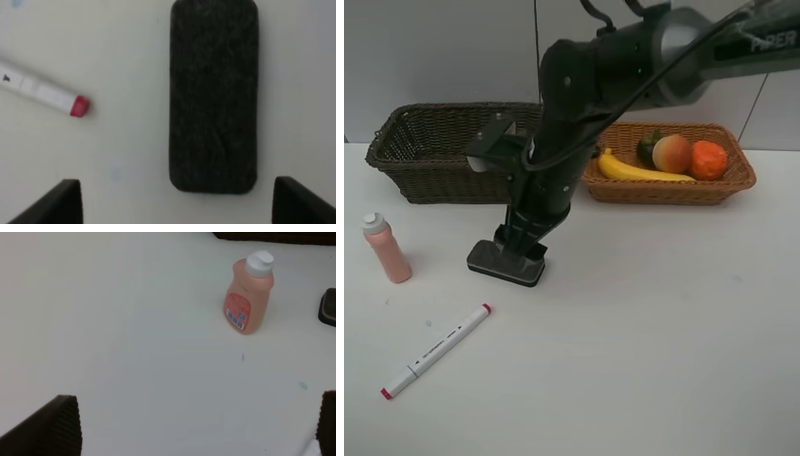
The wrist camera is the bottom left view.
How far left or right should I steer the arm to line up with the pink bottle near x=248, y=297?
The left/right gap between the gripper fingers and the pink bottle near x=248, y=297 measures 6.0 centimeters right.
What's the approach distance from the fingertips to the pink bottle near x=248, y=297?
The gripper's remaining advance to be level with the pink bottle near x=248, y=297 is 25.8 centimeters.
